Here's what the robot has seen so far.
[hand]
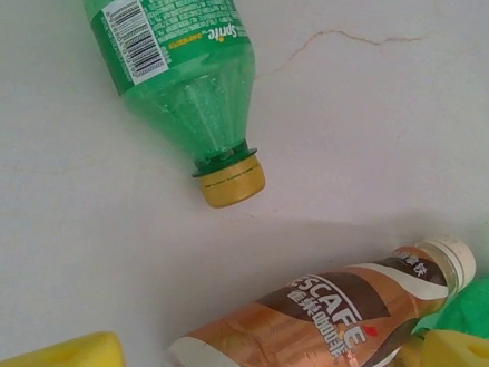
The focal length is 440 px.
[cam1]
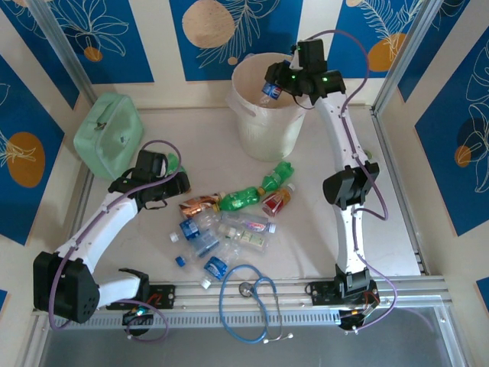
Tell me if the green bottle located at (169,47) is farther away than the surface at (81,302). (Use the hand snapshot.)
No

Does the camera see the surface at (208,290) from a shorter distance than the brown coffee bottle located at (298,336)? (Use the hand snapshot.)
No

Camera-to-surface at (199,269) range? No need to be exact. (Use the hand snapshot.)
0.22 meters

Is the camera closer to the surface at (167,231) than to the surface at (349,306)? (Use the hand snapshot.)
No

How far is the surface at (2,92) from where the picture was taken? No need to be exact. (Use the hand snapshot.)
0.20 meters

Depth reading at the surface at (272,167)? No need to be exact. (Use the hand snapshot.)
0.23 meters

